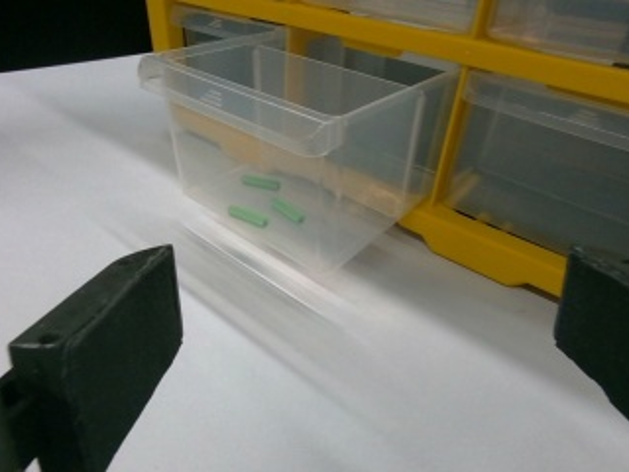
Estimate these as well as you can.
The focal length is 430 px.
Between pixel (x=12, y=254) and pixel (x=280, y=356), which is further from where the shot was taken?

pixel (x=12, y=254)

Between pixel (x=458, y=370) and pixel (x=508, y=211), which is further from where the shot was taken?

pixel (x=508, y=211)

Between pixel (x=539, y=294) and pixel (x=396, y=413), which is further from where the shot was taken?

pixel (x=539, y=294)

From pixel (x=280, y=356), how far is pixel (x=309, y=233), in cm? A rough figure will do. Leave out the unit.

6

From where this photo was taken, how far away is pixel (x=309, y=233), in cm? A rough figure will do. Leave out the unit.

19

